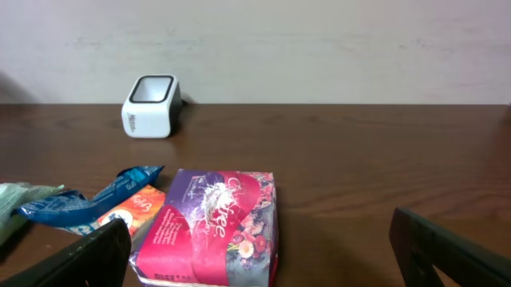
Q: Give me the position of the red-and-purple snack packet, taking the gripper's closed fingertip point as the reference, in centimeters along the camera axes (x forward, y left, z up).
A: (12.3, 3.7, -5.3)
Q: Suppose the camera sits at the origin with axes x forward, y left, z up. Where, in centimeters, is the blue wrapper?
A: (27.3, 20.0, -7.2)
